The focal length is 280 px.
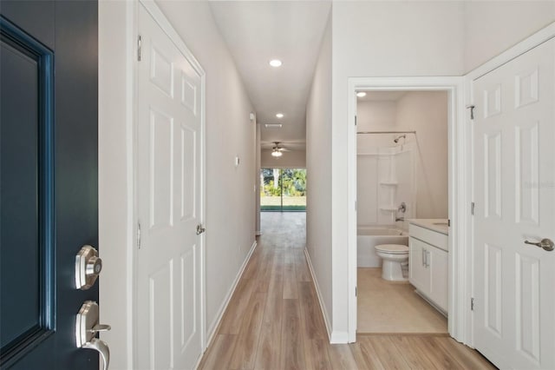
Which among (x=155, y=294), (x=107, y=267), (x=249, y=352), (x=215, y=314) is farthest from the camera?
(x=215, y=314)

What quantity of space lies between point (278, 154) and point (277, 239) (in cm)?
360

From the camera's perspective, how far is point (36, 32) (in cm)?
47

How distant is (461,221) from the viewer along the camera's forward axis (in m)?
2.25

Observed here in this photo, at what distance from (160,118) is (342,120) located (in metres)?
1.43

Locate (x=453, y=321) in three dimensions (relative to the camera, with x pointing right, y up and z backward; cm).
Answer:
(145, -112, -230)

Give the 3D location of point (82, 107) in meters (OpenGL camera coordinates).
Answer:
(-0.41, 0.16, -0.60)

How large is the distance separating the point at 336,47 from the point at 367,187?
123 inches

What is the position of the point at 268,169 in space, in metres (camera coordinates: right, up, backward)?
(-0.42, 0.71, -13.09)

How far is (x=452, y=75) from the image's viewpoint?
2283 millimetres

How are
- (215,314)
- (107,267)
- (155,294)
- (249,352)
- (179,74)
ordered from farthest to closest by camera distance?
(215,314) → (249,352) → (179,74) → (155,294) → (107,267)

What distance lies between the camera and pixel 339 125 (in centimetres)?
229

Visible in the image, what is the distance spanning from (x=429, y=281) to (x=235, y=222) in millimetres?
2260

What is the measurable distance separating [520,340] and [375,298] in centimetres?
148

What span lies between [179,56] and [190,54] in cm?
18

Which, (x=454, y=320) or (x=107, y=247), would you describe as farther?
(x=454, y=320)

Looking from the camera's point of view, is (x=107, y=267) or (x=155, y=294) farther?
(x=155, y=294)

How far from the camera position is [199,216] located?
202cm

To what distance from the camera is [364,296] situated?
3186 millimetres

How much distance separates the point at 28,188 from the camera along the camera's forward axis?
0.47 meters

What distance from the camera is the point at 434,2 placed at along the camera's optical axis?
89.2 inches

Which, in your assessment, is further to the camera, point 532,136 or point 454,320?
point 454,320

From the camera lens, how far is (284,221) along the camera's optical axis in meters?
9.99
